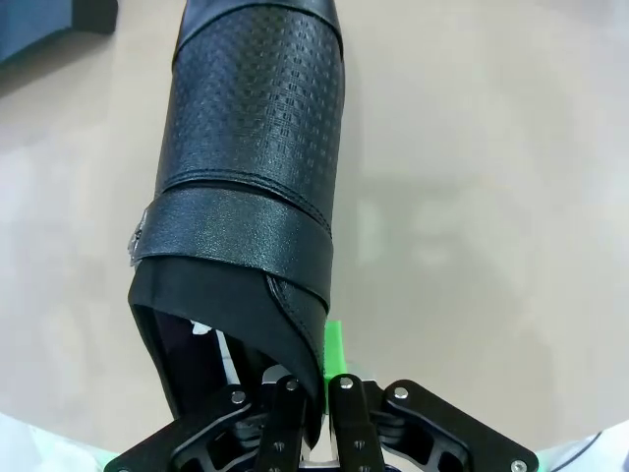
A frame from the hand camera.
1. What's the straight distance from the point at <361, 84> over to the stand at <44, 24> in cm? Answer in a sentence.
A straight line from the point at <361, 84> to the stand at <44, 24> would be 25.8 cm long.
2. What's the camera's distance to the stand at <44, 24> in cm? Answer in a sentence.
The stand at <44, 24> has a depth from the camera of 18.1 cm.
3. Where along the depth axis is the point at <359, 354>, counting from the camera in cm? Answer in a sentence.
Along the camera's viewing axis, the point at <359, 354> is 24.7 cm out.
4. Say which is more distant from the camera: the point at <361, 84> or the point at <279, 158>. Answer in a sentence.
Of the two, the point at <361, 84> and the point at <279, 158>, the farther is the point at <361, 84>.
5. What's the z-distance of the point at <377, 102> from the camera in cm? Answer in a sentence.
The point at <377, 102> lies at roughly 23.0 cm from the camera.
